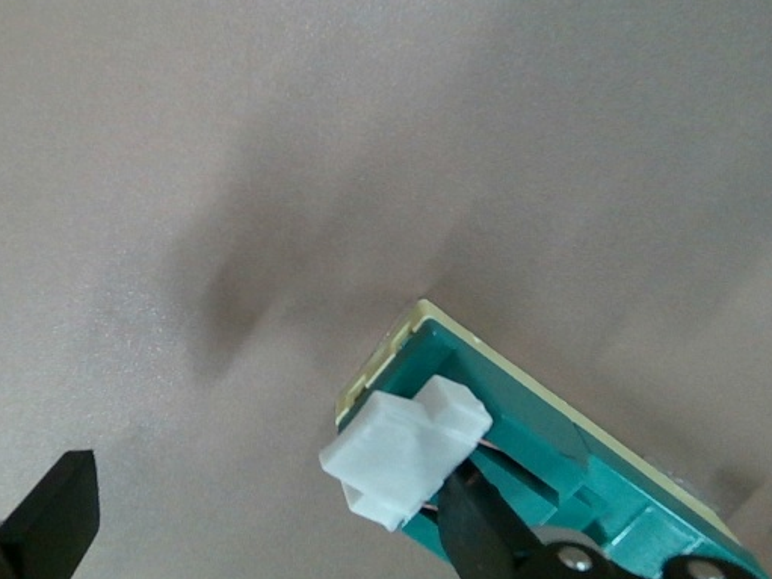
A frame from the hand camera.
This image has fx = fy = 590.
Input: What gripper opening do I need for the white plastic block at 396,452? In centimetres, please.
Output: 2.5 centimetres
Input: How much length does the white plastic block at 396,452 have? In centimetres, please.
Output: 4.0 centimetres
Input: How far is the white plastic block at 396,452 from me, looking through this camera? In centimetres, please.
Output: 13.3 centimetres
